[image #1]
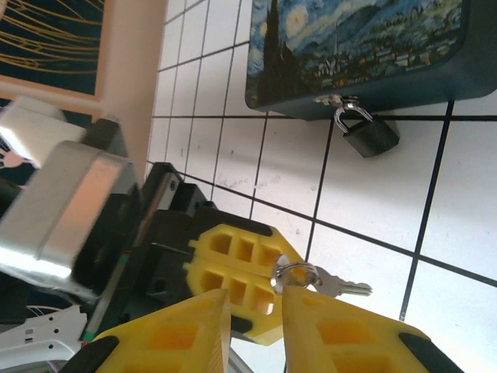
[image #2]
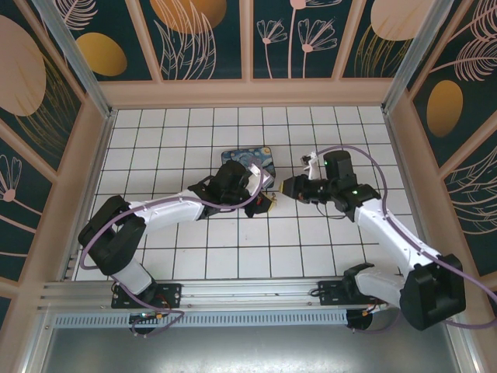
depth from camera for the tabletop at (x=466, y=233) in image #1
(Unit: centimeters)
19.8
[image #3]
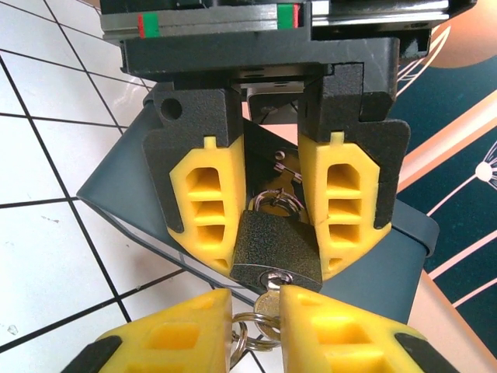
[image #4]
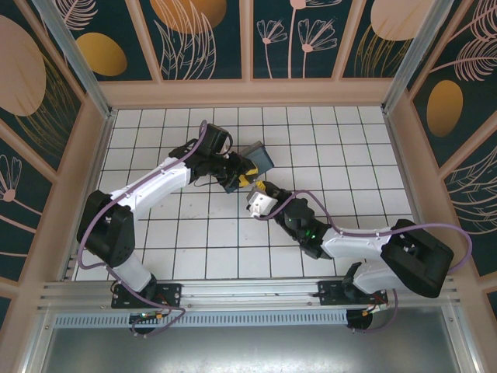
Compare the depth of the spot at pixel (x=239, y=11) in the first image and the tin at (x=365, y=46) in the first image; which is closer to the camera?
tin at (x=365, y=46) in the first image
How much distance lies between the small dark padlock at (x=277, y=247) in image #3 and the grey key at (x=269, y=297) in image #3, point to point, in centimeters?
1.7
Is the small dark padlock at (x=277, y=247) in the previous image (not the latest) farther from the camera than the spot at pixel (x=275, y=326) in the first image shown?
No.
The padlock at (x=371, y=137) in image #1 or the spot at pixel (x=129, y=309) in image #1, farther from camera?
padlock at (x=371, y=137) in image #1
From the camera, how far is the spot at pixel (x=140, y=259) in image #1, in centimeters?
14.0
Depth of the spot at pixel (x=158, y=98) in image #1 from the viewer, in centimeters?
66.5
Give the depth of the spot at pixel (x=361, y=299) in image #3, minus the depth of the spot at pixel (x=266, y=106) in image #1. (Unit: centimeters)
-12.2
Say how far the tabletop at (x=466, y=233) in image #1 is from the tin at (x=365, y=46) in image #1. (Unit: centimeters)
13.6
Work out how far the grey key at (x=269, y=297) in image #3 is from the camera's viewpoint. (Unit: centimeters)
10.0
